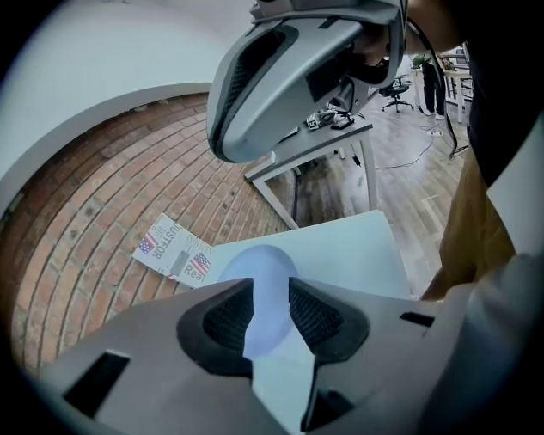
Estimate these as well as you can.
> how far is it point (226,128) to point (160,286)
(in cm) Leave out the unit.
54.7
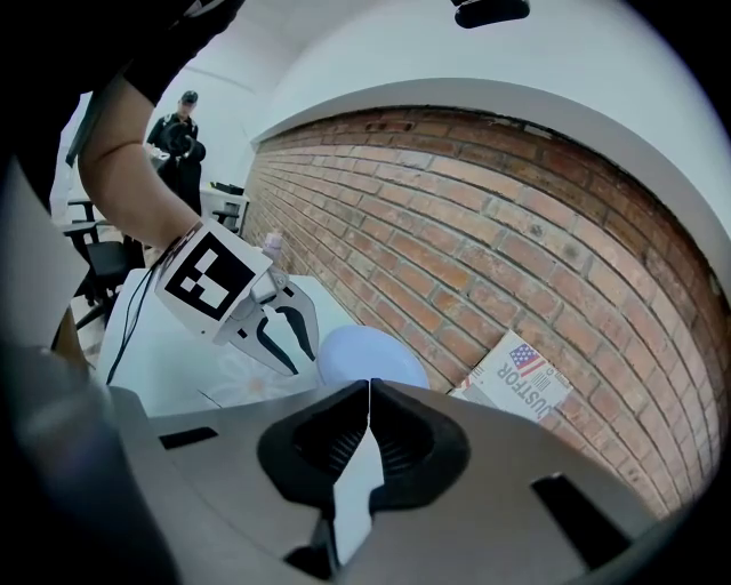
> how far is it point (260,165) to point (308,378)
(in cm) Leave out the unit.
242.3
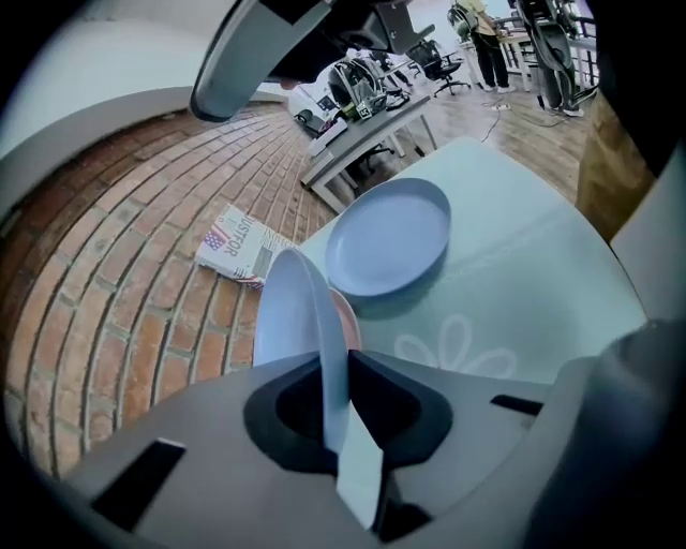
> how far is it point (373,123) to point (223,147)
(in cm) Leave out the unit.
75.1
